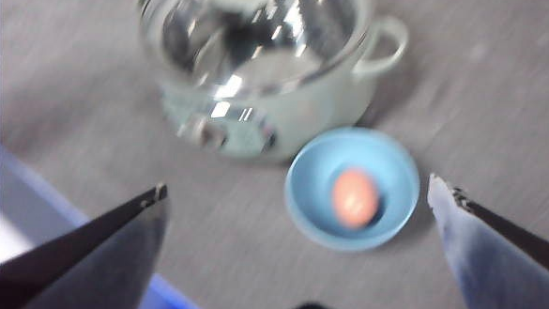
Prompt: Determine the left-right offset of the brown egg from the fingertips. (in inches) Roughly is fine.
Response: right: 2 in

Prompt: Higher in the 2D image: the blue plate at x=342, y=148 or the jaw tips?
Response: the blue plate at x=342, y=148

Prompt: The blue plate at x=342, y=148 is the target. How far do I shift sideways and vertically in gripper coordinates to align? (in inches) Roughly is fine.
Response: right: 1 in, down: 4 in

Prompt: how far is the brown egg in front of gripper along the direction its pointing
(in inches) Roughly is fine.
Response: ~9 in

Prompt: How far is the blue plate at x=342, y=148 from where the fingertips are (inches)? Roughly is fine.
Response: ~11 in

